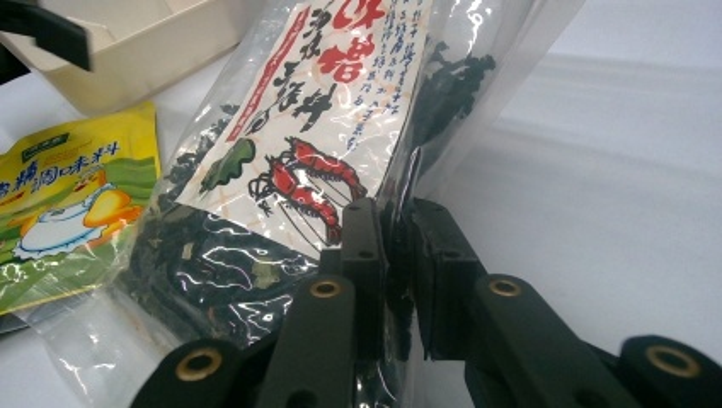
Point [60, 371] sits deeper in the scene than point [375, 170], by five centimetres.
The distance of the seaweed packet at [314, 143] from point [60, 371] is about fifteen centimetres.
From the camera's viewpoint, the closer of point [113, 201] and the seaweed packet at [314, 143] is the seaweed packet at [314, 143].
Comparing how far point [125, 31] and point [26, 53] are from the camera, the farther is point [125, 31].
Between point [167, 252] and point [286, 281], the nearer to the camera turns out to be point [286, 281].
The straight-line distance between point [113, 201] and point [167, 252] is eleven centimetres.
